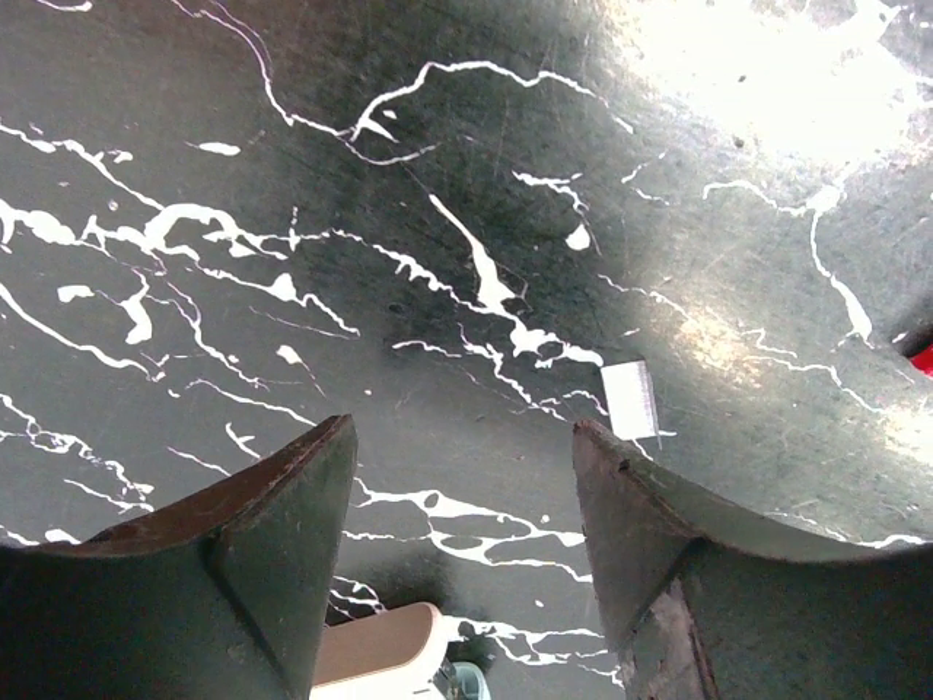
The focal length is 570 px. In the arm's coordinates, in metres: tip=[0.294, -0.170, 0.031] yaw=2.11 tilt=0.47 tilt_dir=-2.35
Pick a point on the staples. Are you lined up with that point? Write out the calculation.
Staples: at (631, 397)
Going straight down, the gripper lands at: (471, 392)
Error right in the picture ≈ 0.046 m
Error up in the picture ≈ 0.001 m
Picture right, in the arm's axes = (cos(yaw), sin(yaw)) = (cos(2.11), sin(2.11)) = (-0.513, 0.858)
Picture up, in the arm's axes = (-sin(yaw), cos(yaw)) = (-0.858, -0.513)
Move = error right × picture right + error up × picture up = 0.046 × (-0.513, 0.858) + 0.001 × (-0.858, -0.513) = (-0.024, 0.039) m
Goal = tip + move = (0.294, -0.170) + (-0.024, 0.039) = (0.270, -0.131) m
Length of the move = √((-0.024)² + 0.039²) = 0.046 m
Lined up (within 0.02 m)? 0.046 ≥ 0.02, so no
